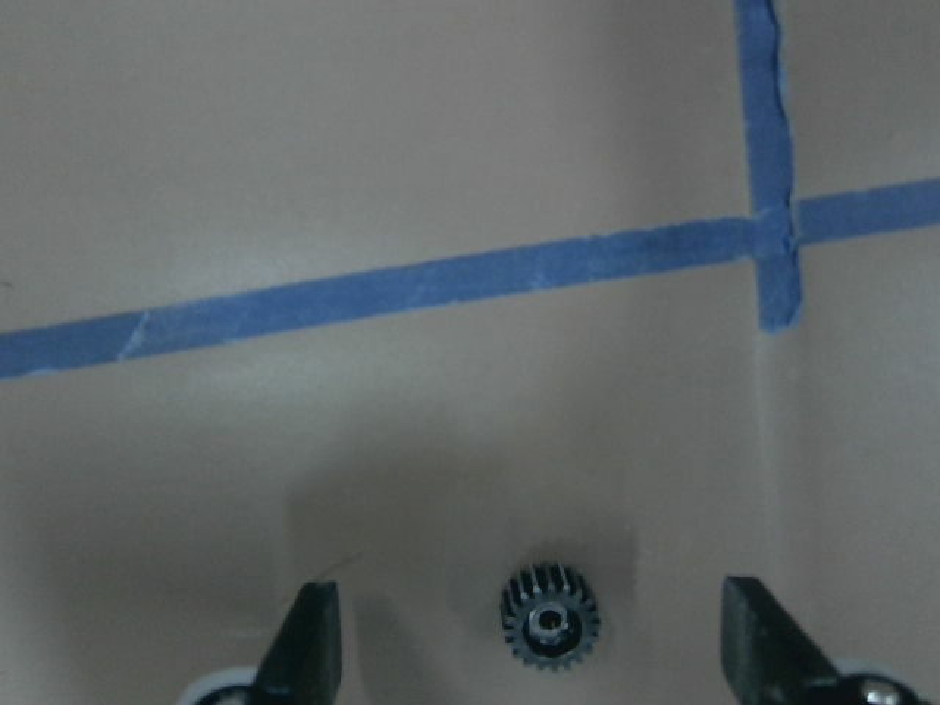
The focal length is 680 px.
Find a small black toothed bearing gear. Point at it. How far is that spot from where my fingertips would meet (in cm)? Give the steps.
Where the fingertips would meet: at (526, 598), depth ~ 16.0 cm
Small black toothed bearing gear: at (550, 608), depth ~ 15.6 cm
Forward = object depth - fingertip depth = 15.6 - 16.0 = -0.4 cm
Right of the fingertips ~ 0.5 cm
Down from the fingertips ~ 0.1 cm
Distance = sqrt(forward**2 + right**2 + down**2) = sqrt((-0.4)**2 + 0.5**2 + 0.1**2) = 0.6 cm
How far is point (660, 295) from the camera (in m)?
0.150
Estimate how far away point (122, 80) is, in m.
0.138
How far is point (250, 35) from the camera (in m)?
0.137
